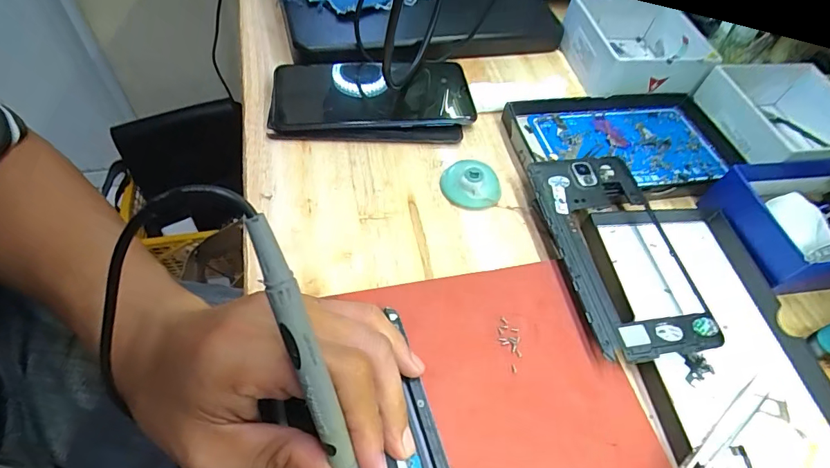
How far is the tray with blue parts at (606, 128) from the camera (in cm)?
35.5
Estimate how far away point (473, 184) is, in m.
0.310
